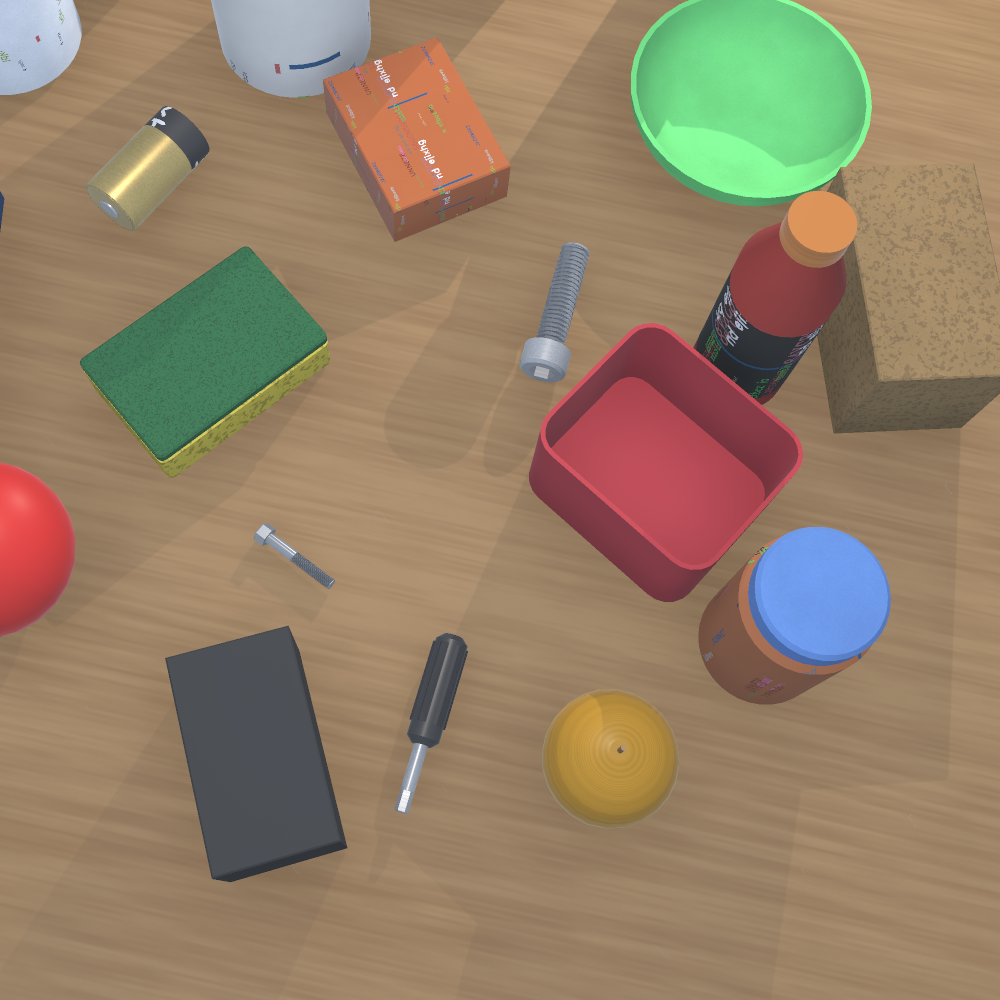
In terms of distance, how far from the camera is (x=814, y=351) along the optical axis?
2.237 ft

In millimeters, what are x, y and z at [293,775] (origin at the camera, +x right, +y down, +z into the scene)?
(-88, 118, 537)

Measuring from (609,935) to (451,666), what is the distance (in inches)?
5.65

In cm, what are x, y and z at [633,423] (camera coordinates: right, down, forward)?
(7.0, -4.0, 65.8)

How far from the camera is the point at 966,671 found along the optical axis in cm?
63.1

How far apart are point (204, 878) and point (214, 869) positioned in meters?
0.060

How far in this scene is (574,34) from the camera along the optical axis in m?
0.736

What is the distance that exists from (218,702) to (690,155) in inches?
15.75

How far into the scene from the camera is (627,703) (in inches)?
22.24

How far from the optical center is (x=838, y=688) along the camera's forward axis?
62.4 cm

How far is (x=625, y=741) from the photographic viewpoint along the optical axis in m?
0.552

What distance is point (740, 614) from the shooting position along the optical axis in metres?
0.543

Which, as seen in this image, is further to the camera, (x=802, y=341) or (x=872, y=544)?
(x=872, y=544)

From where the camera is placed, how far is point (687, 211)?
2.310ft

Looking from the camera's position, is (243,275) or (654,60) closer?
(243,275)

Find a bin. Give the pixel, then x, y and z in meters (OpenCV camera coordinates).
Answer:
(661, 460), at (0.084, -0.021, 0.653)

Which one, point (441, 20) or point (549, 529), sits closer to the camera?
point (549, 529)

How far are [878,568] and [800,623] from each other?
43mm
